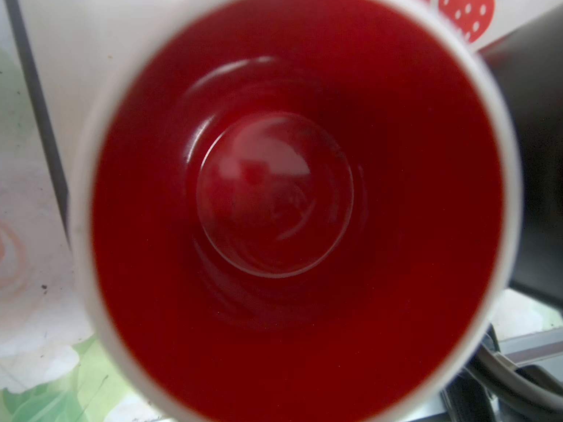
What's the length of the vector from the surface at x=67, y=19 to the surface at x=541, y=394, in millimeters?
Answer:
224 millimeters
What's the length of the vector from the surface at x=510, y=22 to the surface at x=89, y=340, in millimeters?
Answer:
272 millimeters
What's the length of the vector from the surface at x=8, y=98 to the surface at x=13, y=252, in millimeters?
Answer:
66 millimeters
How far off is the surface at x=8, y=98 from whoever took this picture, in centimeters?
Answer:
10.9 centimeters
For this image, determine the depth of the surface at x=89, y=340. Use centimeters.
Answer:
12.8 centimeters
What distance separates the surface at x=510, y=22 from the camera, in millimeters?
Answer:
129 millimeters
